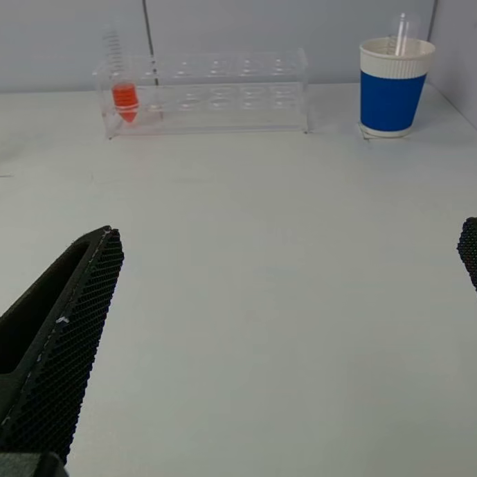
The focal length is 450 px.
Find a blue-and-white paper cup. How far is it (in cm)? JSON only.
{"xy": [392, 73], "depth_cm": 45.4}
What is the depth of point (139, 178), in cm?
44.6
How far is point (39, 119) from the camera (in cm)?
58.2
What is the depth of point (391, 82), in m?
0.459
